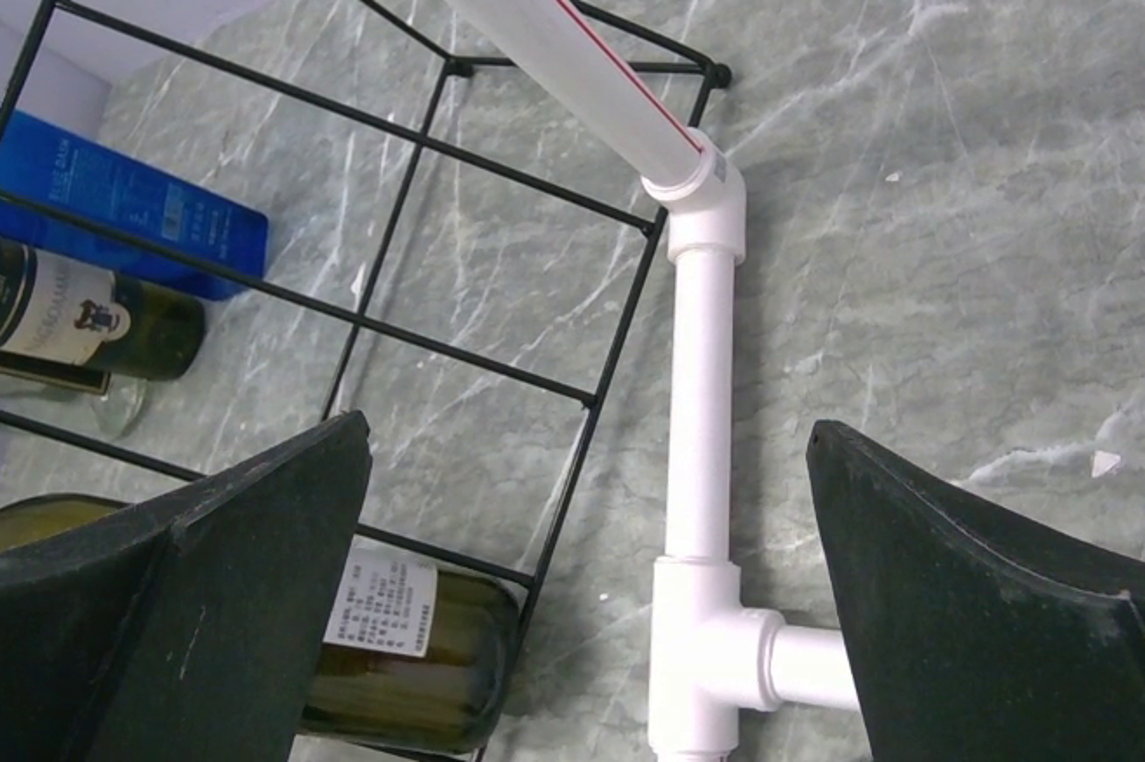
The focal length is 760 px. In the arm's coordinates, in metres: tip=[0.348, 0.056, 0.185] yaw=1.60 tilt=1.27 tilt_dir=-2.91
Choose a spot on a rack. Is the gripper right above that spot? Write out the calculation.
Rack: at (460, 65)
Going straight down, the gripper lands at: (852, 520)
Offset right in the picture: about -0.213 m
Offset up in the picture: about 0.294 m
Picture right, in the arm's axes = (cos(yaw), sin(yaw)) = (cos(1.60), sin(1.60)) = (-0.029, 1.000)
Picture up, in the arm's axes = (-sin(yaw), cos(yaw)) = (-1.000, -0.029)
Move = offset right * picture right + offset up * picture up = -0.213 * (-0.029, 1.000) + 0.294 * (-1.000, -0.029) = (-0.288, -0.222) m
Target = tip + move = (0.348, 0.056) + (-0.288, -0.222) = (0.060, -0.166) m
Distance to move = sqrt((-0.288)^2 + (-0.222)^2) = 0.364 m
Lined up (within 0.02 m)? 0.364 >= 0.02, so no
